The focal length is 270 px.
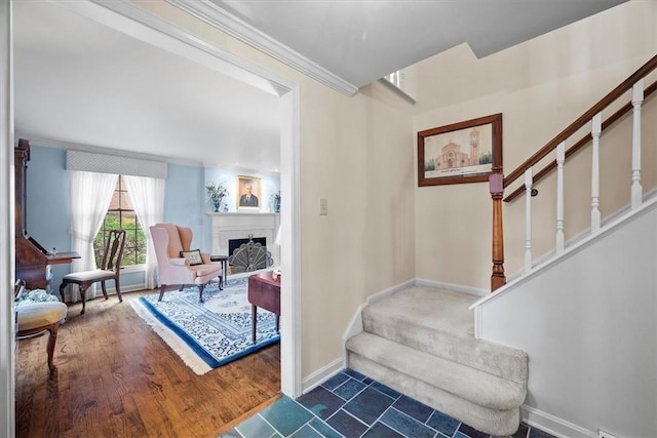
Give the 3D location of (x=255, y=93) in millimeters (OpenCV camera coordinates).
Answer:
(-656, -1119, 2447)

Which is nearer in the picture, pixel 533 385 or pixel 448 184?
pixel 533 385

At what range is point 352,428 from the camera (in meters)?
1.52

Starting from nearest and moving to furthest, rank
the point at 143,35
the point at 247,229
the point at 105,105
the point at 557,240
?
the point at 143,35 < the point at 557,240 < the point at 105,105 < the point at 247,229

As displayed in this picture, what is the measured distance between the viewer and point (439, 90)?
277 cm

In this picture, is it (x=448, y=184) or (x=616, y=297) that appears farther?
(x=448, y=184)

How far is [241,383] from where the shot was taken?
1970 mm

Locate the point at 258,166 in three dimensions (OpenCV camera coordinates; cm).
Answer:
(-149, -111, 580)

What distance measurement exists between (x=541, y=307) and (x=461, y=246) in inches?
46.7

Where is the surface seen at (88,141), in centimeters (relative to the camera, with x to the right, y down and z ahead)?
(-334, -109, 382)

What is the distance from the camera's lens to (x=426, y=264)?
2898 mm

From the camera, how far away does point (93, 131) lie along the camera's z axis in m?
3.43

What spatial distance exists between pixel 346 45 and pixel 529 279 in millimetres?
1723

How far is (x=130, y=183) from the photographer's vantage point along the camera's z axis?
459 centimetres

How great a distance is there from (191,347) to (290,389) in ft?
4.07

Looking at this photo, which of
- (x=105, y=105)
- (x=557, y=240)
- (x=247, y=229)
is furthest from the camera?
(x=247, y=229)

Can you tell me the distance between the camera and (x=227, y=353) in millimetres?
2385

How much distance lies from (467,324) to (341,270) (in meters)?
0.95

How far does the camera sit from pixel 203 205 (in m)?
5.36

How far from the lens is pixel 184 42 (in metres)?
1.30

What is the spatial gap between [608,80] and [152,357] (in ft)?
13.7

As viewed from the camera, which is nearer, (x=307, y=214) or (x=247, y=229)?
(x=307, y=214)

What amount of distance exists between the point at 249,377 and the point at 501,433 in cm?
161
